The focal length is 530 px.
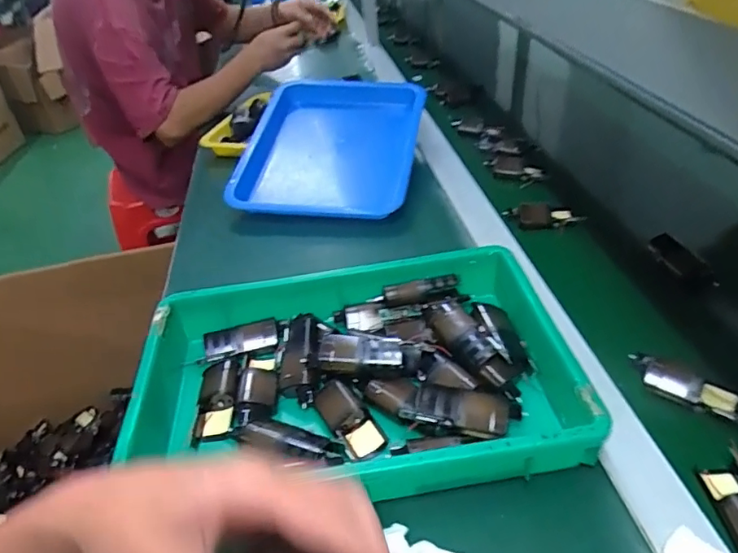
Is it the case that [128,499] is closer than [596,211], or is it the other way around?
[128,499]

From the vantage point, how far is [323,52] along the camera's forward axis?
1.42 metres

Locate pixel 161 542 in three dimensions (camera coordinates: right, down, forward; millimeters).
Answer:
(-91, 117, 233)

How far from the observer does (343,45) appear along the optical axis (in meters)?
1.51

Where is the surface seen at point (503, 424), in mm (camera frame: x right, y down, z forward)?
(111, 122, 440)

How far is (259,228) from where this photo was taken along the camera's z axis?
77.2 cm

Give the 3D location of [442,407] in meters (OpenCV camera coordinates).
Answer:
(0.061, 0.109, 0.440)

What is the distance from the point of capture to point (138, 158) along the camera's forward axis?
50.71 inches

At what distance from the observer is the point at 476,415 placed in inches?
17.16

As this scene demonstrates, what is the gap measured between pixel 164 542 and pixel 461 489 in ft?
0.83

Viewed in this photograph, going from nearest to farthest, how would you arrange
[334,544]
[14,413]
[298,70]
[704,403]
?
1. [334,544]
2. [704,403]
3. [14,413]
4. [298,70]

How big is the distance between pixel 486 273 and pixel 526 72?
4.269 feet

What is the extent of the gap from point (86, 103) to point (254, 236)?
0.82 meters

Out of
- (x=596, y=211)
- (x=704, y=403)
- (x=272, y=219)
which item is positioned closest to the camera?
(x=704, y=403)

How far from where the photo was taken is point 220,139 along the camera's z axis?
0.97m

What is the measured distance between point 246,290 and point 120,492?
32.6 cm

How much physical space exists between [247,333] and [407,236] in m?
0.28

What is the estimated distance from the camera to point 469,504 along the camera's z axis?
408 millimetres

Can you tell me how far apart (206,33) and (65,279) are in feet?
3.26

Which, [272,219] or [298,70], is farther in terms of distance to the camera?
[298,70]

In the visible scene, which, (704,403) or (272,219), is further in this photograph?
(272,219)

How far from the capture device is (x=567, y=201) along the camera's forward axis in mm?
745

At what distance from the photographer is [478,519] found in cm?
39.8
